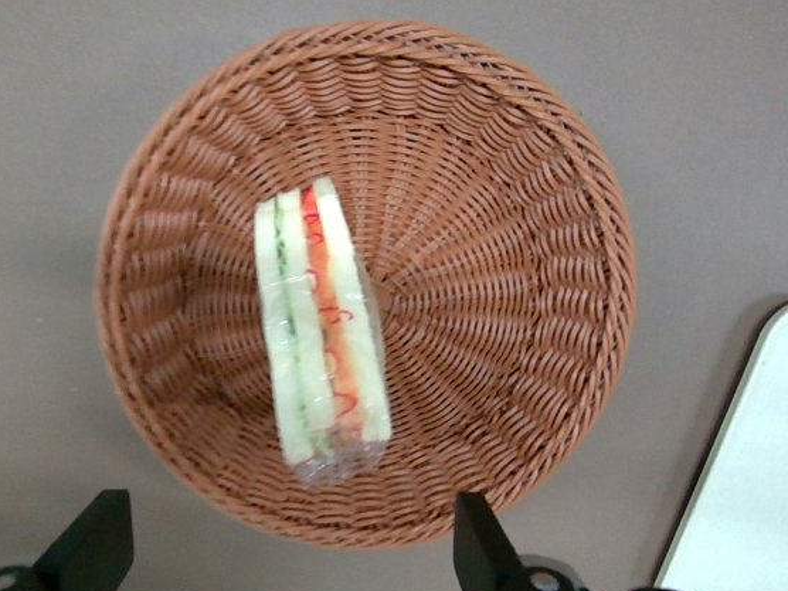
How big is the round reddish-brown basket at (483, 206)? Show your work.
True size ≈ 28.8 cm
Edge pixels: (97, 284), (634, 284)
Size in the image = 634 - 97 = 537 px
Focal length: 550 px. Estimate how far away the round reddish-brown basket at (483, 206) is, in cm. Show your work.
Depth = focal length * true size / size in the image = 550 * 28.8 / 537 = 29.5 cm
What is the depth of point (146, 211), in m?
0.29
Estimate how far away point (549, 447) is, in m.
0.32
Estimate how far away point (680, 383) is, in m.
0.38
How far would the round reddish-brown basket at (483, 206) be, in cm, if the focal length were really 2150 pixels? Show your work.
Depth = focal length * true size / size in the image = 2150 * 28.8 / 537 = 115.3 cm
